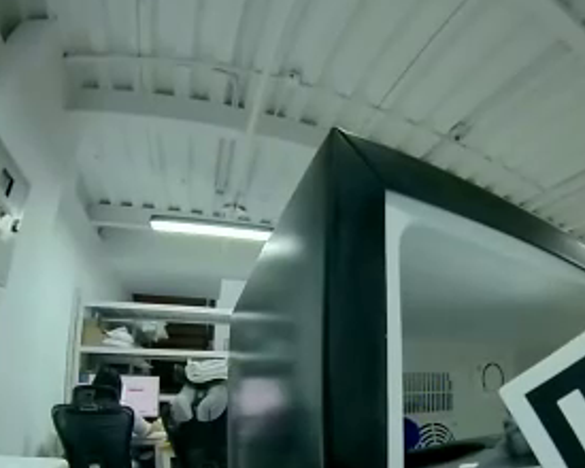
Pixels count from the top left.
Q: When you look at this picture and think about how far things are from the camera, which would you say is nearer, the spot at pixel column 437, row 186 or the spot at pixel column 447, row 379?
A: The spot at pixel column 437, row 186.
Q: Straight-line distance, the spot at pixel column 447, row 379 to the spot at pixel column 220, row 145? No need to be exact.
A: 264 cm.
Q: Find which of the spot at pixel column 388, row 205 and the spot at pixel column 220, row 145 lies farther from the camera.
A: The spot at pixel column 220, row 145.
